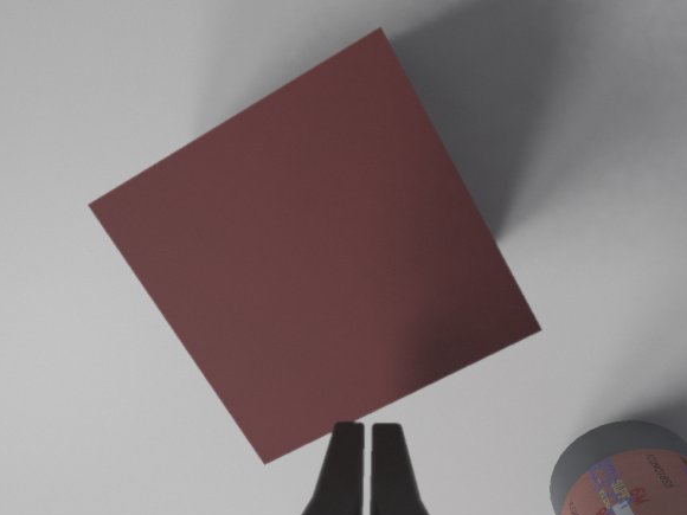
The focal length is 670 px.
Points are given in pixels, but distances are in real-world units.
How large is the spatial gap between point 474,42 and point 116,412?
14.7 centimetres

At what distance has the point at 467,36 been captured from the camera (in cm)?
16.5

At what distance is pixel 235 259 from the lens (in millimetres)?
122

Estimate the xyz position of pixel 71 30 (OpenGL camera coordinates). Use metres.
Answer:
(-0.069, 0.058, -0.172)

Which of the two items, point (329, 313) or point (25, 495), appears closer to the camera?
point (329, 313)

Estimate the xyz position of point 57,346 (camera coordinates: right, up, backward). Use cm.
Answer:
(-8.4, -2.6, -19.7)

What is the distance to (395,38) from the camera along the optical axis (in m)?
0.167

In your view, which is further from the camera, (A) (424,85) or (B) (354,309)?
(A) (424,85)

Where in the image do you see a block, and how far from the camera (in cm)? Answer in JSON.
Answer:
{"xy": [319, 252], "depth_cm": 12.0}

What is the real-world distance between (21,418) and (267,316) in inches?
4.81

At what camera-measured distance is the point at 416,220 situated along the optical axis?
117 millimetres

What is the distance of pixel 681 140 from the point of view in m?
0.168

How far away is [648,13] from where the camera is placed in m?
0.161

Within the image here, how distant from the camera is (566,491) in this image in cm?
18.3

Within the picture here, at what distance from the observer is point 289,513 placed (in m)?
0.207

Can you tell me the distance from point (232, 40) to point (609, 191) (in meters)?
0.104

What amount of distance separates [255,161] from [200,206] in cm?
1.3

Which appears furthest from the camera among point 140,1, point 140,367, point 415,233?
point 140,367
